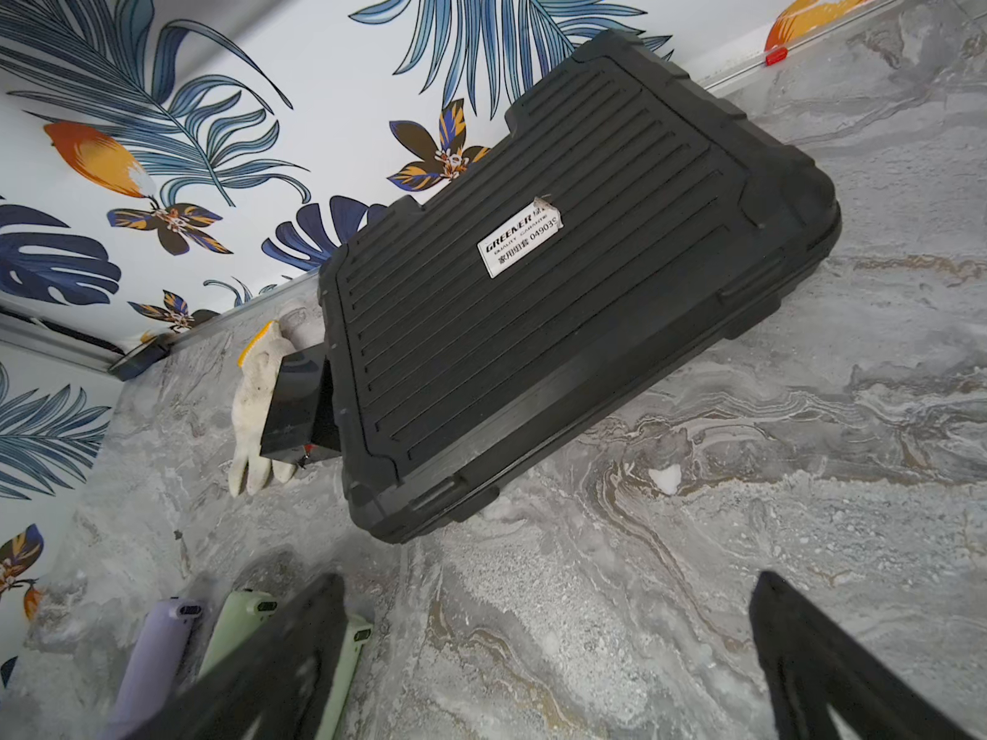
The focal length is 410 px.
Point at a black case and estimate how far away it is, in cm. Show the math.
Location: (477, 365)
Edges: (343, 458), (746, 120)
Size in the image = √((746 − 343)² + (458 − 120)²) = 526 px
Real size ≈ 35.1 cm
Depth = focal length × real size ÷ size in the image = 410 × 35.1 ÷ 526 = 27.4 cm
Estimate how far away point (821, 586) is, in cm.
22.8
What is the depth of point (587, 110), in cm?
33.7
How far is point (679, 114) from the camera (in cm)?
29.2
